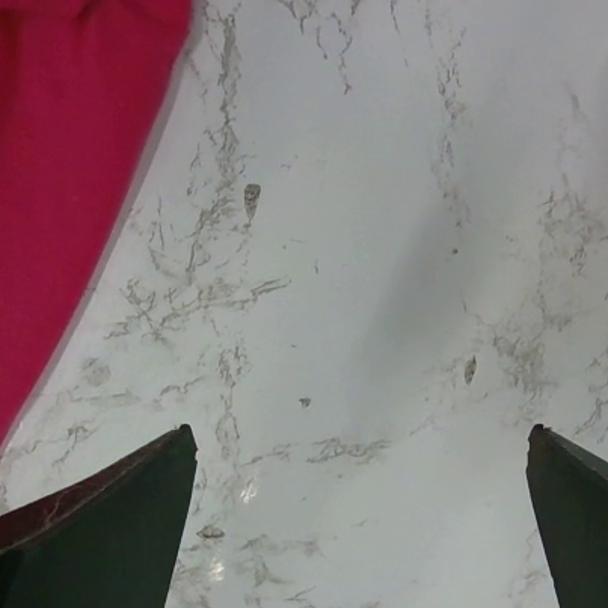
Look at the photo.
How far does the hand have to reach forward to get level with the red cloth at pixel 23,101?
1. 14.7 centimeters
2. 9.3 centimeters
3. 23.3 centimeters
1

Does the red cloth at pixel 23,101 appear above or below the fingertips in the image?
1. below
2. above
2

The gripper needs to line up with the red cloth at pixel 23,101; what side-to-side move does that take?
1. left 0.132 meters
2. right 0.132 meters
1

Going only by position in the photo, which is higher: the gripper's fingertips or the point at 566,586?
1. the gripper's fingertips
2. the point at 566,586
1

